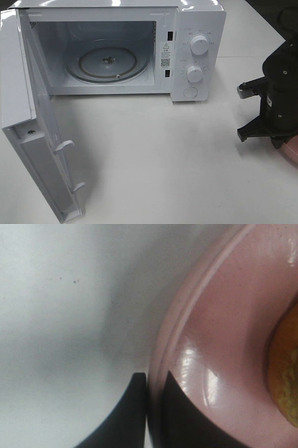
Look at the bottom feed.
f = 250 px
The z-distance from the camera to the burger @ <290, 374> is five inches.
From the lens, the surface at <279, 261> is about five inches away.
The vector from the surface at <144, 267> to the surface at <97, 277> has a length of one inch.
Going straight from the round pink plate @ <222, 314> to the burger @ <290, 374> covers two inches.
Looking through the camera, the round pink plate @ <222, 314> is about five inches away.
